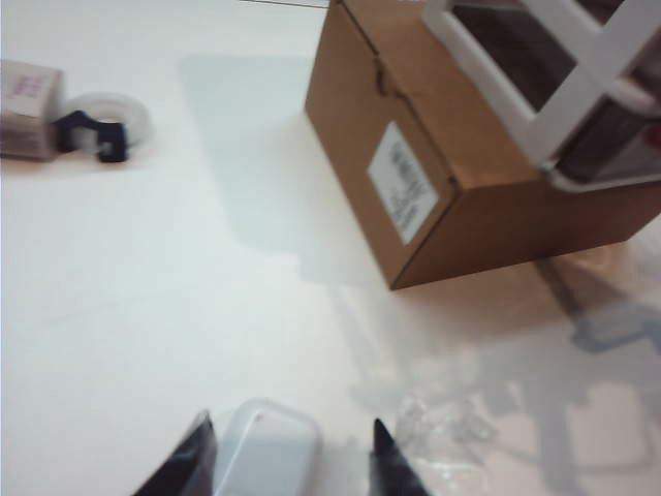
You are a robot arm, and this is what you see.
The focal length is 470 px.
What distance is the earphone case at <264, 452> from the camera at (centimetres)?
Approx. 19.5 centimetres
From where this photo was taken, how far away is point <213, 243> (centimetres)?
Approx. 27.3 centimetres
Estimate depth: point <480, 479>. I need it in centimetres.
Approx. 23.7 centimetres
Say the depth of point <581, 169>. I need it in centimetres.
Approx. 23.6 centimetres
What's nearer the camera in this picture, point <51, 289> or point <241, 147>?
Point <51, 289>
Where along the depth axis is point <514, 39>, counting from the camera (centimetres)?
Approx. 26.1 centimetres
what depth is point <249, 367> at
I need it in centimetres.
Approx. 23.7 centimetres
